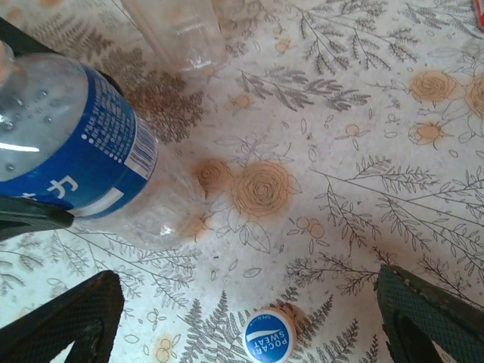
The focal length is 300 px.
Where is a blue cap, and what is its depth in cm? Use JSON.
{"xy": [270, 338], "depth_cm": 16.1}
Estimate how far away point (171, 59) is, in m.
0.239
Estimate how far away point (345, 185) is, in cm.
19.7
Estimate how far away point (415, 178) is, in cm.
18.9
